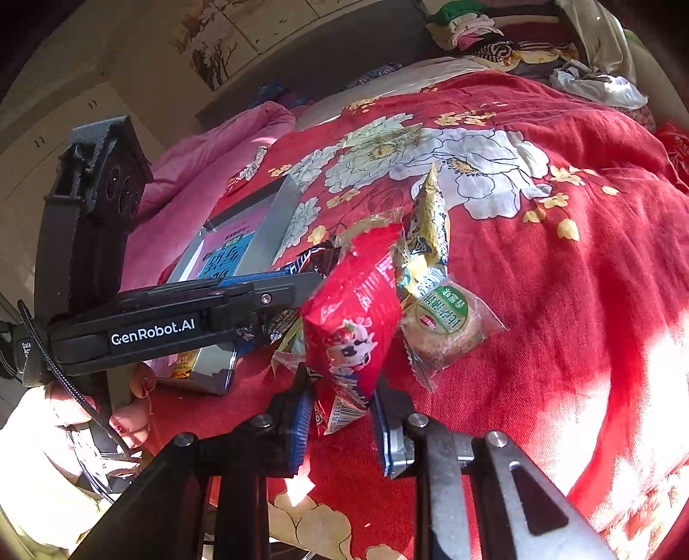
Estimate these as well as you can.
Operator: How much depth separates point <439, 444> from point <495, 163> in centimeters? Format: JSON
Robot: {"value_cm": 10.6}
Operator: How much depth separates point <536, 325> from point <457, 270> in centimeters? Format: JSON
Robot: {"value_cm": 5.0}
Operator: How much depth separates point <193, 368> from point <199, 194> in centimeters? Format: JSON
Robot: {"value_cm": 40.9}
Operator: Please tell me the depth of point <440, 441> as seen from the camera. In centimeters, please. Format: JSON
Robot: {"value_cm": 6.7}
Operator: I want to know how far point <440, 441> is from point <439, 444>. In centimeters, please. Format: JSON
Robot: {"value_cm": 0.2}
